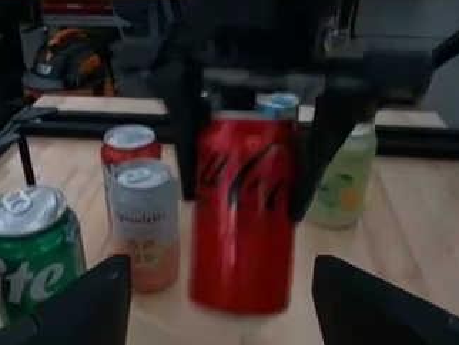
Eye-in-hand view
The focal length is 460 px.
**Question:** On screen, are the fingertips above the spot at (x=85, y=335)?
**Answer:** yep

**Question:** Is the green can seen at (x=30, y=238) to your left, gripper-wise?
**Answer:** yep

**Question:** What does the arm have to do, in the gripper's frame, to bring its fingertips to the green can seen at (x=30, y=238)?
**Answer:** left 0.106 meters, then down 0.066 meters, then forward 0.163 meters

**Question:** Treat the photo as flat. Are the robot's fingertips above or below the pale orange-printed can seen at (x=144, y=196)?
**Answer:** below

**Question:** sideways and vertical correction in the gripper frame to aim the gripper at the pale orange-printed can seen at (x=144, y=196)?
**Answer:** left 0.046 meters, then down 0.083 meters

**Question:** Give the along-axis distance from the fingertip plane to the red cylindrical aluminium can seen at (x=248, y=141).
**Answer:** 0.156 meters

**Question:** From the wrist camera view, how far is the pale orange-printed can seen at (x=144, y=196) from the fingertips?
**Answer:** 0.307 meters

